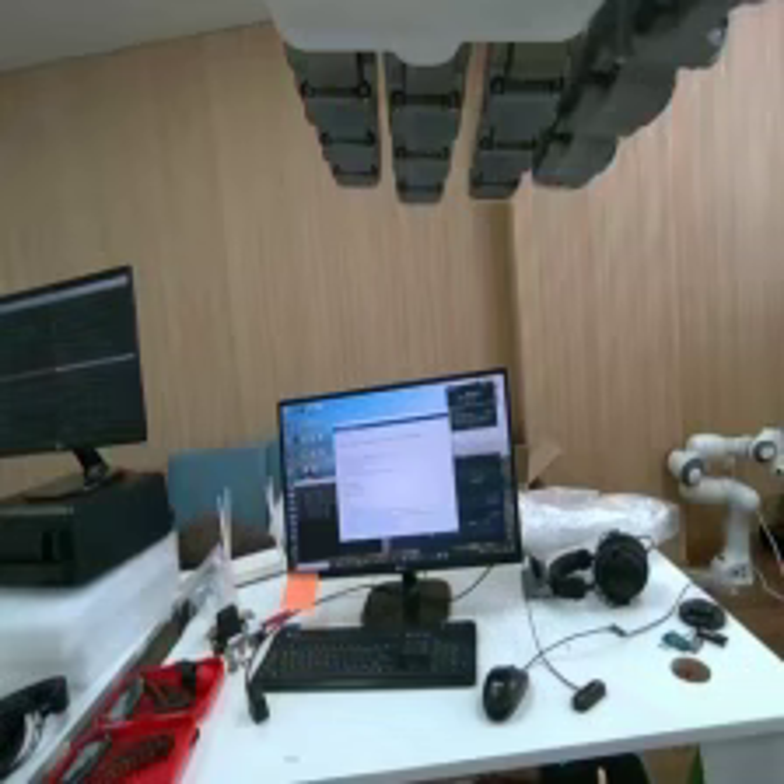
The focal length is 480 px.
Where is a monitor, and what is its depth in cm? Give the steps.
Location: (411, 477)
Endpoints: (284, 511), (514, 490)
Span in the image = sqrt((514 - 284)^2 + (511 - 490)^2) = 231 px
Real span ≈ 53.6 cm
Distance from the camera = focal length * real span / span in the image = 480 * 53.6 / 231 = 111.4 cm
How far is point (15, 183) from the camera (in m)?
2.83
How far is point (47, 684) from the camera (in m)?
0.96
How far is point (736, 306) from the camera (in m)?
2.63
